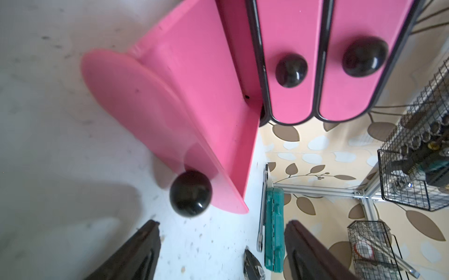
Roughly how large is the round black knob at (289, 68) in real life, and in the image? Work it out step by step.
Real size ~ 2.9 cm
Edge pixels: (280, 60), (302, 81)
Apparent size = sqrt((302 - 280)**2 + (81 - 60)**2) = 30 px
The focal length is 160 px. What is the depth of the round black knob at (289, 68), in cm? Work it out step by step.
Distance from the camera = focal length * real size / apparent size = 160 * 2.9 / 30 = 15.5 cm
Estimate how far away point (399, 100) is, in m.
0.375
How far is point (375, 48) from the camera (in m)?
0.126
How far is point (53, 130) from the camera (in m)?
0.065
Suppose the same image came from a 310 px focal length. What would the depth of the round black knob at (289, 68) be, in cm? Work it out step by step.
Distance from the camera = focal length * real size / apparent size = 310 * 2.9 / 30 = 30.0 cm
